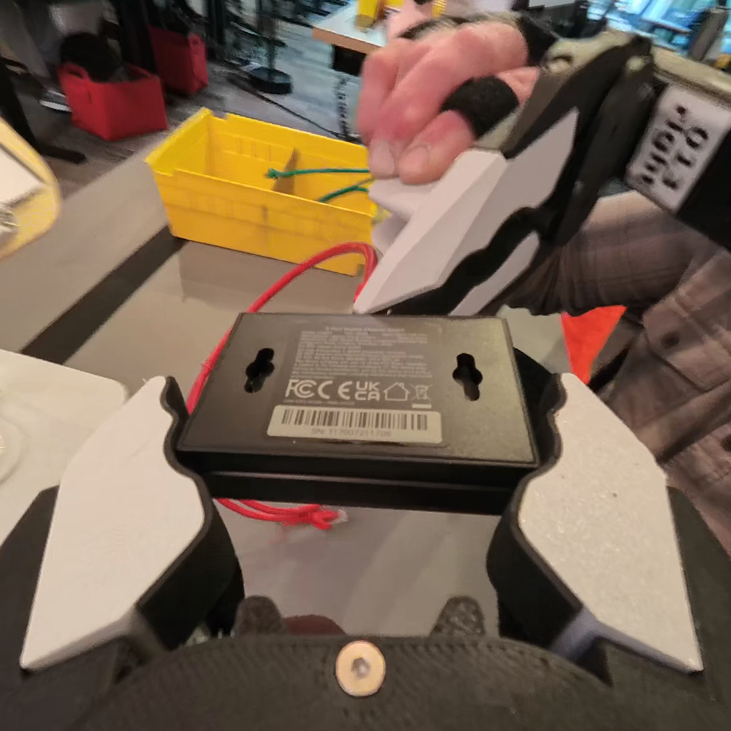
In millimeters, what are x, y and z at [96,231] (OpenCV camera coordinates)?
(-366, -179, 550)

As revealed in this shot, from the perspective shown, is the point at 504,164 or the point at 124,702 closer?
the point at 124,702

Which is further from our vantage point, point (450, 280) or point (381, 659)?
point (450, 280)

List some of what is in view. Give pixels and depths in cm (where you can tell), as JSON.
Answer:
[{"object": "red ethernet cord", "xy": [278, 288]}, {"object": "black switch", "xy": [358, 395], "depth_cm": 9.8}, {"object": "yellow bin", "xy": [250, 193], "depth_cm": 50.5}, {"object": "grey counter", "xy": [209, 284], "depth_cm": 52.0}]

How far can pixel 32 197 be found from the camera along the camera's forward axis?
29.1 cm

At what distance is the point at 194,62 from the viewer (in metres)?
2.910

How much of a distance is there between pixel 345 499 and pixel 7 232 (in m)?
0.295

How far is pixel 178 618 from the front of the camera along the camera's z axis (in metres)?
0.061

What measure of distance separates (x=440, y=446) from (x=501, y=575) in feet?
0.091

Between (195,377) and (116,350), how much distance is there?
0.090 m

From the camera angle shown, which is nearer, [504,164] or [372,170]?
[504,164]

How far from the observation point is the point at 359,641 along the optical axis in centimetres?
4.8

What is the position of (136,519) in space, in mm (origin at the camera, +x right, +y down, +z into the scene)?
(-42, 29, 70)

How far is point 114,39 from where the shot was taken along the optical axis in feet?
9.459

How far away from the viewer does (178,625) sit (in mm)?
62

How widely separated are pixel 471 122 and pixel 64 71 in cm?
293.8

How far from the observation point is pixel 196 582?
0.064 metres

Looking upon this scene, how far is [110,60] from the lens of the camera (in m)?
2.251
